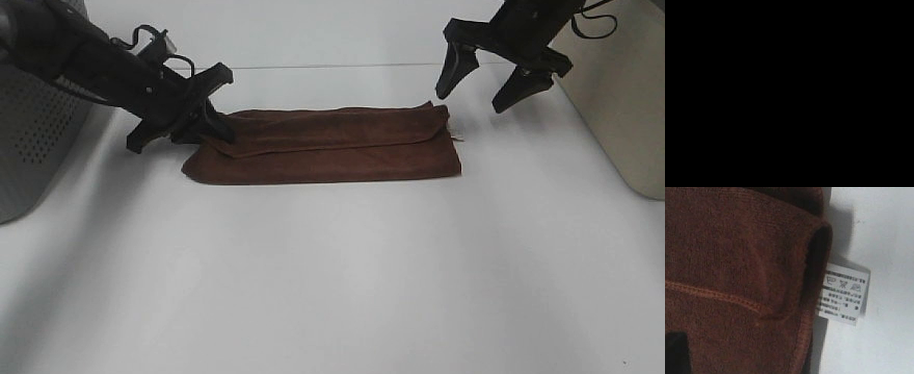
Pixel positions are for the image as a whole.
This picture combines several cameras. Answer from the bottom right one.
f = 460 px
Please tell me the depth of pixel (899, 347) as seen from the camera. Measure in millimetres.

201

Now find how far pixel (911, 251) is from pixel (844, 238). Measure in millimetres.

29

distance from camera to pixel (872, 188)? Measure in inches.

7.5

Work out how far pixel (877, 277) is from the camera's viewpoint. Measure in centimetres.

19.8

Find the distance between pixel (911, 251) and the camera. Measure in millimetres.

190

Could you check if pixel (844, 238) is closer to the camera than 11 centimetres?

no

